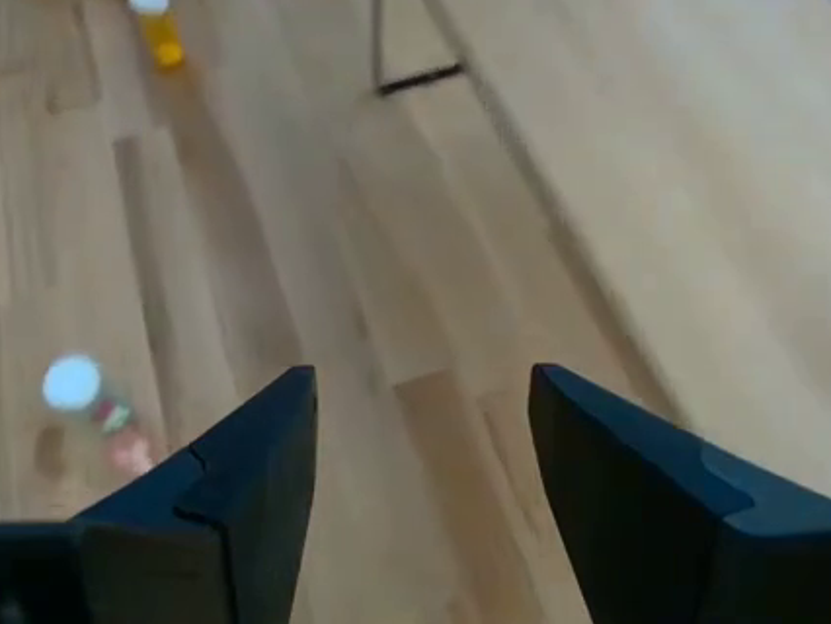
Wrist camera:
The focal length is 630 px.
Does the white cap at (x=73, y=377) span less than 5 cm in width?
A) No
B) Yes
B

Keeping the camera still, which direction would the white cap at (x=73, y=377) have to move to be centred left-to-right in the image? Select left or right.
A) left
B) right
B

